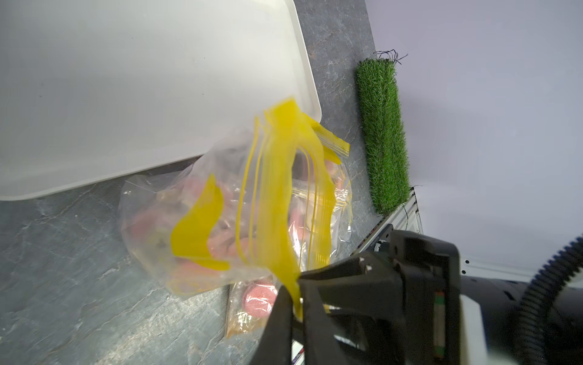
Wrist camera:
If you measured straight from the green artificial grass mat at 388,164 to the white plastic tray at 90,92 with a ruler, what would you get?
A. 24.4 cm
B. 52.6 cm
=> B
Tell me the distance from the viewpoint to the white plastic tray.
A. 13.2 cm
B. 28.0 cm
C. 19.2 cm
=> C
